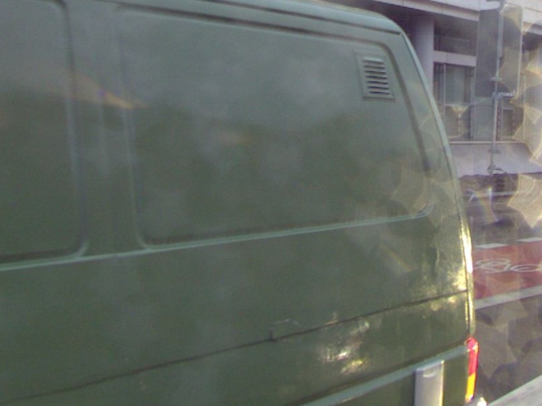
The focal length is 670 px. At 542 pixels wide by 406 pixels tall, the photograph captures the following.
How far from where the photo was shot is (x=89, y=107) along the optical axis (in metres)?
1.31

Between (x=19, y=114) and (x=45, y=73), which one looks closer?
(x=19, y=114)

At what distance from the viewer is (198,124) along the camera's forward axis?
1.46 m

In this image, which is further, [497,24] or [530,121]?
[530,121]

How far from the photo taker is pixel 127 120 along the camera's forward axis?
52.6 inches

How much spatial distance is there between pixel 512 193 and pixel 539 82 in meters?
7.00

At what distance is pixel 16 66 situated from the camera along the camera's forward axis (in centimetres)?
125

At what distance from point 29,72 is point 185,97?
1.15ft

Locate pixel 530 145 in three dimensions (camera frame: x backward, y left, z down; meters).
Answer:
(-20.94, -8.37, -1.80)

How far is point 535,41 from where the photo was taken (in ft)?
67.1

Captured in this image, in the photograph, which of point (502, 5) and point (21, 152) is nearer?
point (21, 152)

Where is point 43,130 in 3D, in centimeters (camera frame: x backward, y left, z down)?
(-139, 45, -14)

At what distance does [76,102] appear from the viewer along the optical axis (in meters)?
1.45

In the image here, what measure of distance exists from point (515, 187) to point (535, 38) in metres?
7.39

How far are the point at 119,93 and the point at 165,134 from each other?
0.69 feet

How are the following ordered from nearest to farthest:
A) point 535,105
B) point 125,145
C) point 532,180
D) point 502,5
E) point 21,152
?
point 21,152 < point 125,145 < point 502,5 < point 532,180 < point 535,105

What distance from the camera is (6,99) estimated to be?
1241mm

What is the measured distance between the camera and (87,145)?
1.29 metres

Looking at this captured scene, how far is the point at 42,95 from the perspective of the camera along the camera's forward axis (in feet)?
4.17

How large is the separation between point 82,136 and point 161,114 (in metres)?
0.16

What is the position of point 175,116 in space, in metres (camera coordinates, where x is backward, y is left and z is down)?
(-1.41, 0.20, -0.18)

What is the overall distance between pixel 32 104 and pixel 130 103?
0.58 ft

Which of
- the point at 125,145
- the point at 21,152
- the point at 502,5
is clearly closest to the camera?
the point at 21,152
